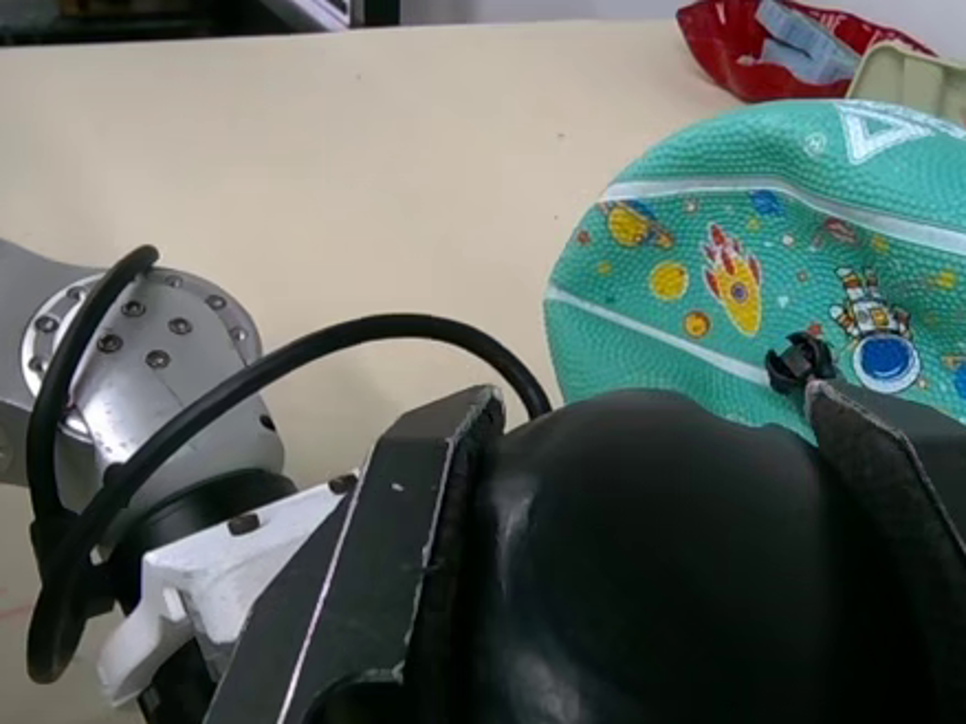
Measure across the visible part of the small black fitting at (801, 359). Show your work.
Actual size ~ 1.8 cm
Endpoints: (768, 373), (827, 349)
Apparent size = sqrt((827 - 768)**2 + (373 - 349)**2) = 64 px
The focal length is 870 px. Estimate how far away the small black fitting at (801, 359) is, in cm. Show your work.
Depth = focal length * actual size / apparent size = 870 * 1.8 / 64 = 24.5 cm
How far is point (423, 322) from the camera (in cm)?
20.8
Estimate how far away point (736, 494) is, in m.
0.07
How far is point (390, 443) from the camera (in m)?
0.08
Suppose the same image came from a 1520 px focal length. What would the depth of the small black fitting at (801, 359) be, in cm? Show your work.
Depth = focal length * actual size / apparent size = 1520 * 1.8 / 64 = 42.8 cm
